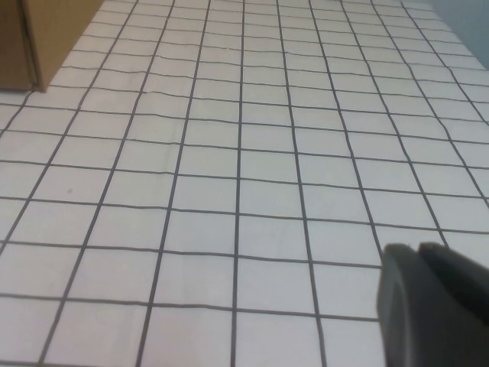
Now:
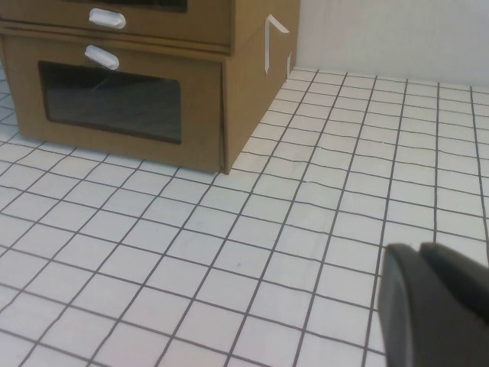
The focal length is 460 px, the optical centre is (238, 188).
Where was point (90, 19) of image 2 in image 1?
out of view
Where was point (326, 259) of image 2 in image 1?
[180, 170]
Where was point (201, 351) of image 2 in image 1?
[22, 303]
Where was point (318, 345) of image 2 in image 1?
[180, 262]
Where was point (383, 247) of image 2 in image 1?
[244, 149]
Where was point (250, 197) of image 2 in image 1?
[77, 115]
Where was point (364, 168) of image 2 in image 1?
[212, 74]
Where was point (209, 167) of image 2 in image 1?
[17, 83]
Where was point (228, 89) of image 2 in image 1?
out of view
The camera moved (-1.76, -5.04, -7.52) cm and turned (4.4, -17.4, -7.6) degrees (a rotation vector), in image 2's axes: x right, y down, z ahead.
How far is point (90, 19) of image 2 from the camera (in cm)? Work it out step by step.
Match in image 1: out of view, so can't triangulate
Depth by eye: about 47.0 cm
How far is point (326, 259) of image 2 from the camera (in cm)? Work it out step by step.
Match in image 1: (180, 170)
Lens distortion: small
Without the rotation = (180, 170) rotated by (-4.4, 17.4, 7.6) degrees = (321, 207)
Shift in y = 207 - 259 = -52 px
Pixels from centre = 207 - 188 = 19 px
Depth = (focal length * move down - pixels from centre * move ahead) / shift = (460 * (-5.04) - 19 * (-7.52)) / (-52) = (-2318.4 - (-142.88)) / (-52) = -2175.52 / (-52) = 41.8 cm
